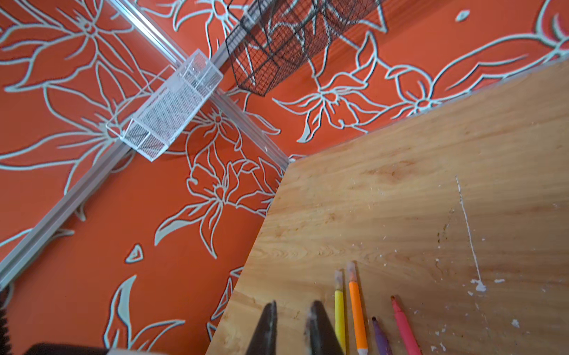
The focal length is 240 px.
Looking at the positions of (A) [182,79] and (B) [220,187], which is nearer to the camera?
(A) [182,79]

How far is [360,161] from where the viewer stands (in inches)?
23.52

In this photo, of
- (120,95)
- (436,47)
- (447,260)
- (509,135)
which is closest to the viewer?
(447,260)

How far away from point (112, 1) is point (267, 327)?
2.853 feet

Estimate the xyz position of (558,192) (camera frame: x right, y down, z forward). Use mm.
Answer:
(340, 18, 278)

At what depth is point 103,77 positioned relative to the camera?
608 mm

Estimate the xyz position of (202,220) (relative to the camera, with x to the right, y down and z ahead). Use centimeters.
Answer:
(-23.7, 11.7, 69.5)

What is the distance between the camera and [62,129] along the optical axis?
1.769 feet

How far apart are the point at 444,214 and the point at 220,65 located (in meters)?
0.626

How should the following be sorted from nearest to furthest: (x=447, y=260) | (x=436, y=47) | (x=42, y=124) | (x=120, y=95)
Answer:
1. (x=447, y=260)
2. (x=436, y=47)
3. (x=42, y=124)
4. (x=120, y=95)

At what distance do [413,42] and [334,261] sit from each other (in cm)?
44.5

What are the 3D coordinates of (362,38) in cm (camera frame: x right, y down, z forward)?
(17.0, -28.1, 50.5)

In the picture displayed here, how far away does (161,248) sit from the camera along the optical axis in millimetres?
614

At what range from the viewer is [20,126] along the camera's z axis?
1.638 feet

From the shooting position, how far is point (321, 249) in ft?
1.681

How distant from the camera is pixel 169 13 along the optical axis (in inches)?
25.21

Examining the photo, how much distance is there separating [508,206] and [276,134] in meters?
0.654

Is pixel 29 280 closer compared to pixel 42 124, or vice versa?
pixel 29 280

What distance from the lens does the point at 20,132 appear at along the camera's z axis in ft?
1.631

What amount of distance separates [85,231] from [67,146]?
17.8 centimetres

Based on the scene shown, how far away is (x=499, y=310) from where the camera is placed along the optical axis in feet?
0.838

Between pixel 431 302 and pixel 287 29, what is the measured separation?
1.846 ft

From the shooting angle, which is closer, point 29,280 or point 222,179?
point 29,280
